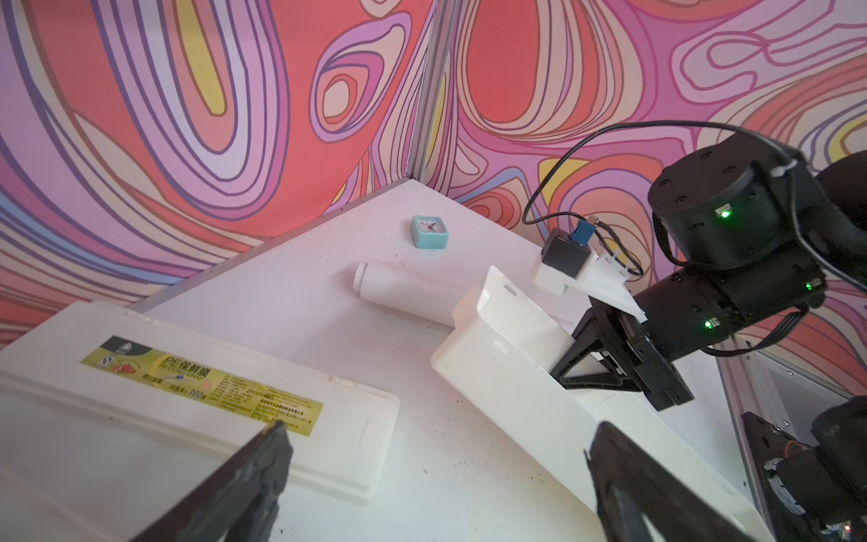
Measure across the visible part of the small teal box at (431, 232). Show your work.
Actual size ≈ 6.8 cm
Opposite edges: (411, 231), (448, 233)
Apparent size = √((448 − 411)² + (233 − 231)²) = 37 px
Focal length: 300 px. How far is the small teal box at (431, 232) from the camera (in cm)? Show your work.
Depth = focal length × actual size / apparent size = 300 × 6.8 / 37 = 55.1 cm
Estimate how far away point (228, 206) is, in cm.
42.0
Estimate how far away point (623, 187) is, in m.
0.59
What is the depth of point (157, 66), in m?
0.30
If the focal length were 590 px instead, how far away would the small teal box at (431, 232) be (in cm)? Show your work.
Depth = focal length × actual size / apparent size = 590 × 6.8 / 37 = 108.4 cm
